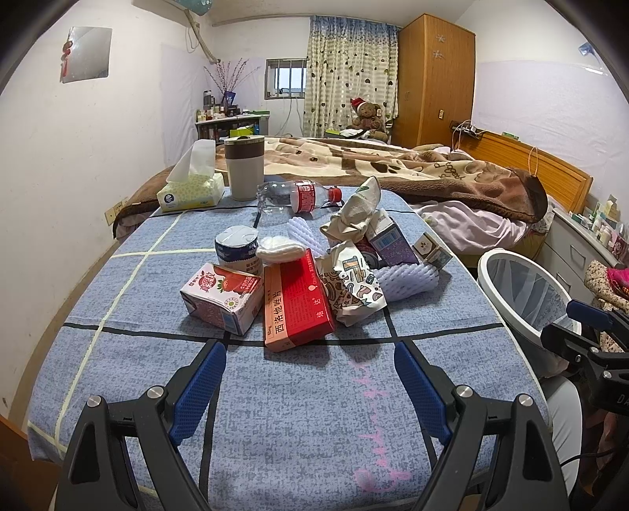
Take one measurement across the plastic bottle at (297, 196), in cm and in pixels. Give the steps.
Physical span ≈ 15.5 cm
Endpoints: (258, 198), (341, 195)
Apparent span = √((341 - 258)² + (198 - 195)²) = 83 px
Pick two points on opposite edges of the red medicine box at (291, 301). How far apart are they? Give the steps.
Physical span ≈ 5.9 cm
Endpoints: (264, 311), (323, 291)
Apparent span = √((323 - 264)² + (311 - 291)²) = 62 px
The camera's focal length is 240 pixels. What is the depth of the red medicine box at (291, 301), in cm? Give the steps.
Depth = focal length × physical span / apparent span = 240 × 5.9 / 62 = 22.8 cm
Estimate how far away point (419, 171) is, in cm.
101.5
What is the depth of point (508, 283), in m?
0.38
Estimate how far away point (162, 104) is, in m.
1.27
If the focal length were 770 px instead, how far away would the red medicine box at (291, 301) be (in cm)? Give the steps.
Depth = focal length × physical span / apparent span = 770 × 5.9 / 62 = 73.3 cm
